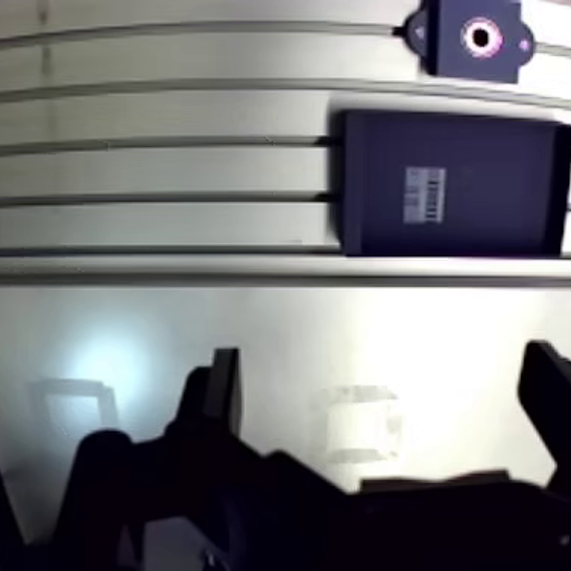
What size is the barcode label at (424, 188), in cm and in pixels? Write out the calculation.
True size: about 5.1 cm
Edge pixels: (424, 167), (424, 223)
Size in pixels = 223 - 167 = 56 px
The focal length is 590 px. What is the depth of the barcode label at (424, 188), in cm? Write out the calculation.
Distance = focal length * true size / size in pixels = 590 * 5.1 / 56 = 53.7 cm
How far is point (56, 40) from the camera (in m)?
0.456
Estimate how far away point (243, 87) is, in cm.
47.6
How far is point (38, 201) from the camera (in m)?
0.510
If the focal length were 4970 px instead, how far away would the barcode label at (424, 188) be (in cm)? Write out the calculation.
Distance = focal length * true size / size in pixels = 4970 * 5.1 / 56 = 452.6 cm
